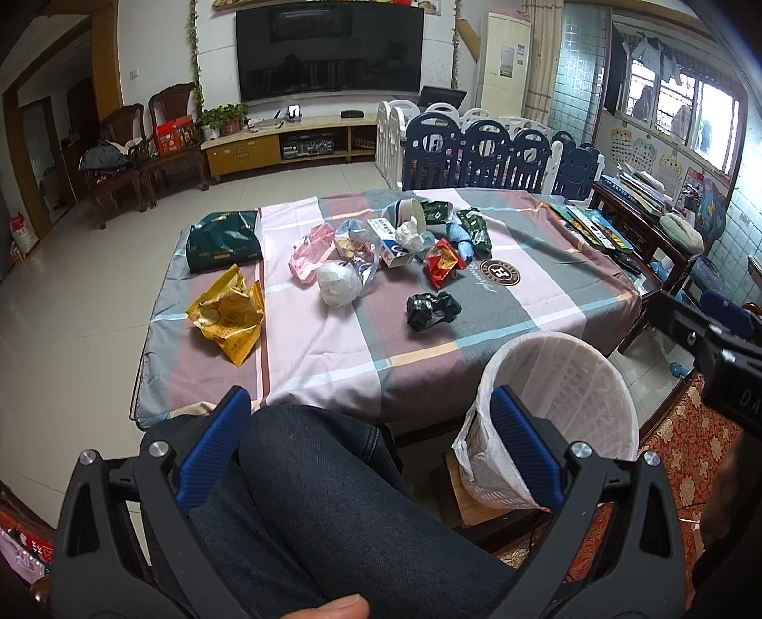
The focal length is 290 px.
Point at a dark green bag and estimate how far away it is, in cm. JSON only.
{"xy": [223, 241], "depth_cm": 49.8}
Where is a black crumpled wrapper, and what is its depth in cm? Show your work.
Position in the image: (431, 310)
Edges: (406, 316), (457, 302)
Size in the image = √((457 - 406)² + (316 - 302)²) = 53 px
Real size ≈ 7.5 cm
Distance from the camera = focal length × real size / size in the image = 290 × 7.5 / 53 = 41.0 cm
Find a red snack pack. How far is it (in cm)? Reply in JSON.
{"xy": [443, 261], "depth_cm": 50.3}
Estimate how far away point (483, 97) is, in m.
2.094
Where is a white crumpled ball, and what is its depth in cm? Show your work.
Position in the image: (339, 284)
Edges: (333, 260), (347, 304)
Size in the image = √((347 - 333)² + (304 - 260)²) = 46 px
Real size ≈ 6.7 cm
Distance from the camera = focal length × real size / size in the image = 290 × 6.7 / 46 = 42.2 cm
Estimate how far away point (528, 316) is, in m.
0.443
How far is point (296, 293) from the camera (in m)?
0.474
